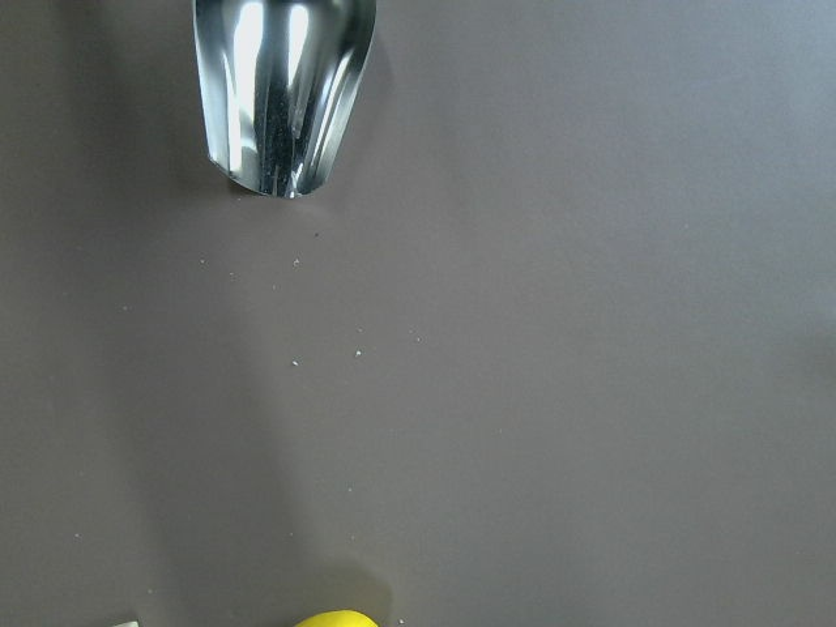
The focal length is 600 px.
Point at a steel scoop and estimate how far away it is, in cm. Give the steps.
Location: (281, 92)
Opposite edges: (201, 99), (355, 99)
Apparent size = 355 − 201 = 154 px
Real size ≈ 8.3 cm
Distance = focal length × real size / apparent size = 600 × 8.3 / 154 = 32.3 cm
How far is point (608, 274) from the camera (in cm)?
37.9
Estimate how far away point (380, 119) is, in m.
0.363
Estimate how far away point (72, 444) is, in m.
0.367
